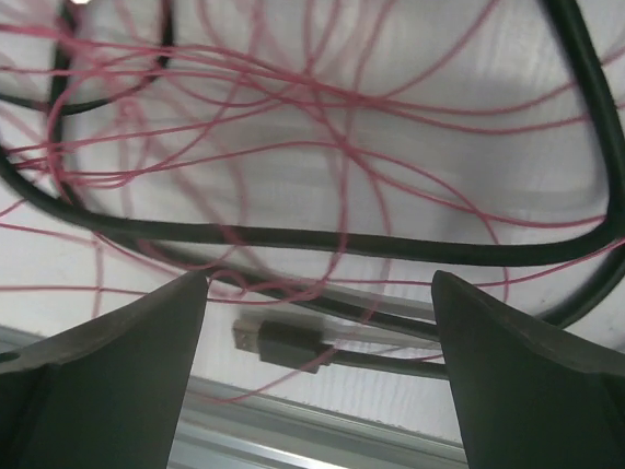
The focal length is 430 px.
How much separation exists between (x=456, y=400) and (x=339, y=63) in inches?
4.29

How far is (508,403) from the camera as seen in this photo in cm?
9.0

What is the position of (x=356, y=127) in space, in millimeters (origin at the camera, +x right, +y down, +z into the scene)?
(15, -35, 141)

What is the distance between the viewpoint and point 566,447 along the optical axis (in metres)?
0.069

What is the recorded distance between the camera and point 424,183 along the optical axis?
0.145 m

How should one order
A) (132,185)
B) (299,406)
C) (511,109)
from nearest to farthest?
(511,109)
(132,185)
(299,406)

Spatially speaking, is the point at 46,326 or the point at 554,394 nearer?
the point at 554,394

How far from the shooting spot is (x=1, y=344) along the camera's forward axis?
250mm

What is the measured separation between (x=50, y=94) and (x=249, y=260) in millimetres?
97

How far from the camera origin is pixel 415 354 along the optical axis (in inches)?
7.03

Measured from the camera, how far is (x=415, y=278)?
0.163 m

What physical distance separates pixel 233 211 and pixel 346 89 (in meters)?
0.063

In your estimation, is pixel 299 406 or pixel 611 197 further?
pixel 299 406

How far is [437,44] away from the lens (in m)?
0.126

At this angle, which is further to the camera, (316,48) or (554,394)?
(316,48)

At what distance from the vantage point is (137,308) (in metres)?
0.108

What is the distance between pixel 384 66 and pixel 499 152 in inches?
1.81

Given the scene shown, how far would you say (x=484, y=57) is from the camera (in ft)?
0.410

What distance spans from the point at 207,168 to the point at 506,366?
12.0 centimetres

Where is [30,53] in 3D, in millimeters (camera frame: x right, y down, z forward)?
(-105, -67, 159)

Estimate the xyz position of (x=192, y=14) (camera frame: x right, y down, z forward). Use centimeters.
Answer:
(-3.9, -7.1, 13.7)

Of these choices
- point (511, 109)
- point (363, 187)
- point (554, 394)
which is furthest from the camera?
point (363, 187)

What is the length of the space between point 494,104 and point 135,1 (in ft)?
0.393
